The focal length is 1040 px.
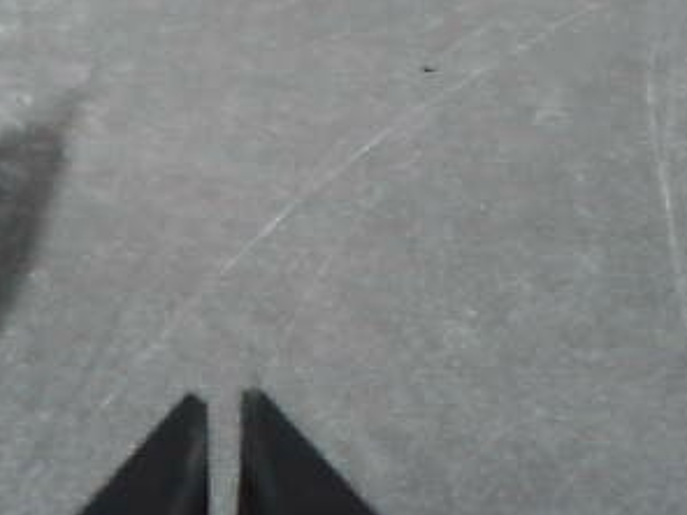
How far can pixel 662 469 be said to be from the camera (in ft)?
0.952

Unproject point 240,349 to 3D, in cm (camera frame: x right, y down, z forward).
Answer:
(-3.0, 2.7, 30.5)

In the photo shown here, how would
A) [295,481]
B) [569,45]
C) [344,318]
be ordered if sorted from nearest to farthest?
[295,481] < [344,318] < [569,45]

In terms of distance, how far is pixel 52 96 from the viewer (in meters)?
0.405

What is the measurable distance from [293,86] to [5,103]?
11.8cm

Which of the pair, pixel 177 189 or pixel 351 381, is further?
pixel 177 189

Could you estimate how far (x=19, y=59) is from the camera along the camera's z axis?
425mm

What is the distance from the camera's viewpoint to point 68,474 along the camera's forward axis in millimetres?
262

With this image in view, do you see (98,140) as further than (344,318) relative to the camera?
Yes

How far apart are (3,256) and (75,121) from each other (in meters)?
0.085

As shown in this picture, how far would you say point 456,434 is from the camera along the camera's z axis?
29.0cm

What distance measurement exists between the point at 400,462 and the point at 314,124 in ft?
0.553

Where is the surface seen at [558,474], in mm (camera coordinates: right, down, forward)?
(54, 55, 284)

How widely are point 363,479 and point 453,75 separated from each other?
9.00 inches

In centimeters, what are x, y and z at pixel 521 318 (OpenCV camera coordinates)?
(5.4, 1.8, 33.1)

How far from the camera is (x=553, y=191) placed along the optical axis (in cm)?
38.9

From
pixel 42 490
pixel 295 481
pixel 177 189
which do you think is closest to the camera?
pixel 295 481

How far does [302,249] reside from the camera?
13.62 inches

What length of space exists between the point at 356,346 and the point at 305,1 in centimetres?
24.2

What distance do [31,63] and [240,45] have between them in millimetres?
93

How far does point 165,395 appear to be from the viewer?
0.287 meters

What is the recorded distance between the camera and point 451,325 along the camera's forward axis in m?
0.325

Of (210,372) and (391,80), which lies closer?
(210,372)
